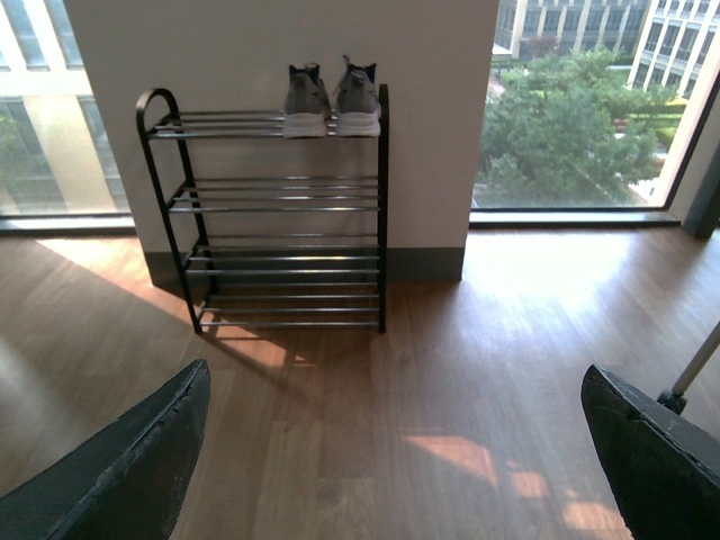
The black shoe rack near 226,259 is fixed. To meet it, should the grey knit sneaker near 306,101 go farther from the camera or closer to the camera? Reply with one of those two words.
farther

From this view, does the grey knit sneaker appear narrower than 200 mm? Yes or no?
yes

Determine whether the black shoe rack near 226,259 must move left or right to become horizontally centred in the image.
right

